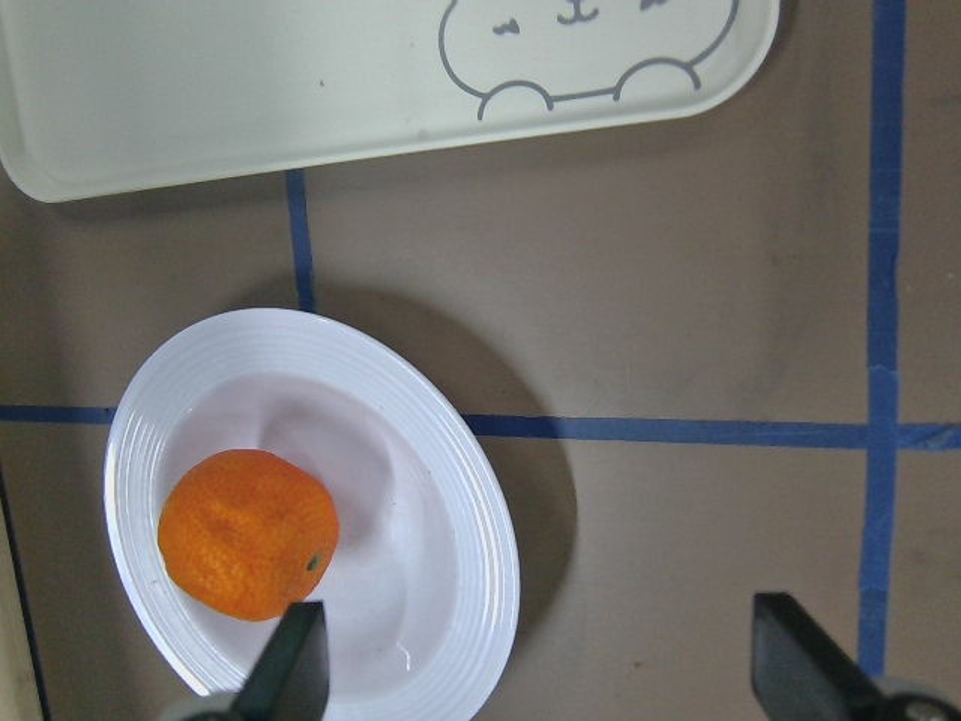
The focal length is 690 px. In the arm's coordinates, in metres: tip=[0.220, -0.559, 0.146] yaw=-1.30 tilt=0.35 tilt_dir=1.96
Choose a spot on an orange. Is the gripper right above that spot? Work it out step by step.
Orange: at (248, 529)
Spot straight below the gripper: (628, 454)
Error right in the picture ≈ -0.141 m
Error up in the picture ≈ -0.024 m
Picture right, in the arm's axes = (cos(yaw), sin(yaw)) = (cos(-1.30), sin(-1.30)) = (0.267, -0.964)
Picture up, in the arm's axes = (-sin(yaw), cos(yaw)) = (0.964, 0.267)
Move = error right × picture right + error up × picture up = -0.141 × (0.267, -0.964) + (-0.024) × (0.964, 0.267) = (-0.061, 0.130) m
New position = tip + move = (0.220, -0.559) + (-0.061, 0.130) = (0.159, -0.429) m
Length of the move = √((-0.061)² + 0.130²) = 0.144 m
Lined up (within 0.02 m)? 0.144 ≥ 0.02, so no
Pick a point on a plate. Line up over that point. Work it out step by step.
Plate: at (418, 589)
Spot straight below the gripper: (628, 454)
Error right in the picture ≈ -0.098 m
Error up in the picture ≈ -0.073 m
Picture right, in the arm's axes = (cos(yaw), sin(yaw)) = (cos(-1.30), sin(-1.30)) = (0.267, -0.964)
Picture up, in the arm's axes = (-sin(yaw), cos(yaw)) = (0.964, 0.267)
Move = error right × picture right + error up × picture up = -0.098 × (0.267, -0.964) + (-0.073) × (0.964, 0.267) = (-0.097, 0.075) m
New position = tip + move = (0.220, -0.559) + (-0.097, 0.075) = (0.123, -0.484) m
Length of the move = √((-0.097)² + 0.075²) = 0.123 m
Lined up before moving (within 0.02 m)? 0.123 ≥ 0.02, so no
